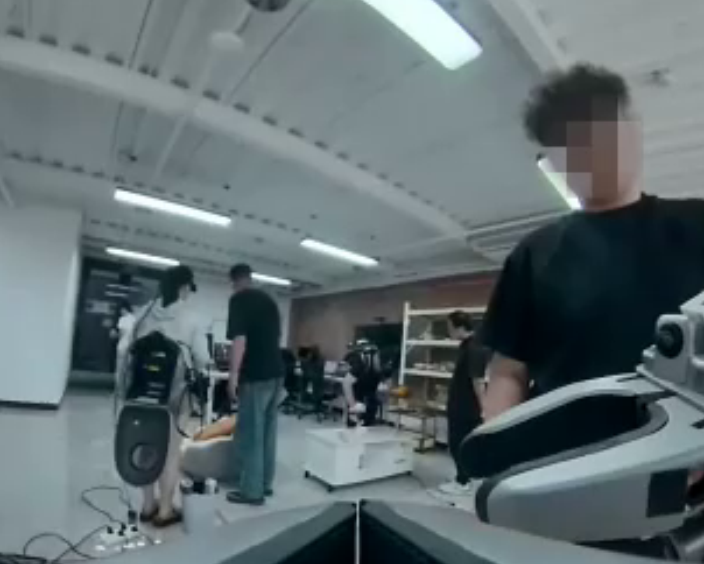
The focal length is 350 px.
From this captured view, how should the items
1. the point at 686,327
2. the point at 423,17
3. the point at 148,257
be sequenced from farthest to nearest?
the point at 148,257, the point at 423,17, the point at 686,327

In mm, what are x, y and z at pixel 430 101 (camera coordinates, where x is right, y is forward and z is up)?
(554, 2413, 1318)

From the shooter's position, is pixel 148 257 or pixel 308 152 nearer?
pixel 308 152

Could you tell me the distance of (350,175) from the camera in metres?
3.323

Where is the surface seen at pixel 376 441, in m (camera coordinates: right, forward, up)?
(0.217, 2.919, -1.422)

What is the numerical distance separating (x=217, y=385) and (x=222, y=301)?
6.099 ft

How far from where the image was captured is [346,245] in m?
5.176

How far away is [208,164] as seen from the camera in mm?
3454

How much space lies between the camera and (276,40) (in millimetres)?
1988

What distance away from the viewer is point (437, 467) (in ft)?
10.956

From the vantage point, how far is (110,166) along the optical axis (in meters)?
3.480

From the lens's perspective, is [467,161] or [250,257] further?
[250,257]

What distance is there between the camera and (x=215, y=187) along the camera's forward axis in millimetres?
3928

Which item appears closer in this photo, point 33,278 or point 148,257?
point 33,278

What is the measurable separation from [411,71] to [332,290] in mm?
4136

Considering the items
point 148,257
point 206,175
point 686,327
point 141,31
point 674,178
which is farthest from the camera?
point 148,257

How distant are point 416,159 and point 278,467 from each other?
3181 mm

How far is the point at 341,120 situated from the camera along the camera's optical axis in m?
2.723

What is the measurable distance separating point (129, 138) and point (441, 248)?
404.0 centimetres

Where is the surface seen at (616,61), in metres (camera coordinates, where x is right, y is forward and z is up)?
(1.580, 1.691, 1.392)

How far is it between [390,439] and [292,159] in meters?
2.657

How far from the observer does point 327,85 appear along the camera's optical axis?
235.7cm

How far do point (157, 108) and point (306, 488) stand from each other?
3.236 meters
